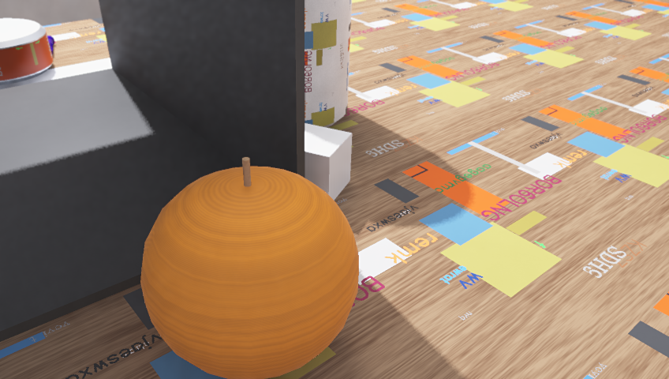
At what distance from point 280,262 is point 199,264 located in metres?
0.025

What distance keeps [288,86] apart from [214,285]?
12.6 centimetres

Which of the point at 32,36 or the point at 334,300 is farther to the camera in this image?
the point at 32,36

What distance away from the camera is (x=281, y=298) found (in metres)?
0.172

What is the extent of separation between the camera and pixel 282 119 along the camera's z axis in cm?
28.1

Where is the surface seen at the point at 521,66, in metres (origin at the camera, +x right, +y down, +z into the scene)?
(0.180, -0.118, 0.531)

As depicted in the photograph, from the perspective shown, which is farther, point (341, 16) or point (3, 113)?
point (3, 113)

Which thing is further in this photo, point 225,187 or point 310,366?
point 310,366

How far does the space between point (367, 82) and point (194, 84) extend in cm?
17.8

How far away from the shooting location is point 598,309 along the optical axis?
24.8cm

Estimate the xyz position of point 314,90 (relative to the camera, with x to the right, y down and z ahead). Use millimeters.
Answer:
(-14, -67, 373)

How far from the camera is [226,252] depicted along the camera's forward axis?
17.1 cm

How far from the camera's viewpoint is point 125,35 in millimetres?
428

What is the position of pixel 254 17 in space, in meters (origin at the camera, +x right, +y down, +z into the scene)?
(-0.039, -0.085, 0.272)

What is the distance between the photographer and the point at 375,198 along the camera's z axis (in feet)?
1.058

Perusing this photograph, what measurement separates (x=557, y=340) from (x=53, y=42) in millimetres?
533

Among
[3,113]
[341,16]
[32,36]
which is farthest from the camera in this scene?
[32,36]

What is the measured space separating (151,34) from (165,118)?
5.9 cm

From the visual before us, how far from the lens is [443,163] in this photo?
1.187 ft

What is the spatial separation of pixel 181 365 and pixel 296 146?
11.8cm

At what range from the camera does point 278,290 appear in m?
0.171

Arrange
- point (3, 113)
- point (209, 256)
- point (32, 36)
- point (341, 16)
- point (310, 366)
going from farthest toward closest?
point (32, 36), point (3, 113), point (341, 16), point (310, 366), point (209, 256)

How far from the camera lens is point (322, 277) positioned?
0.589ft
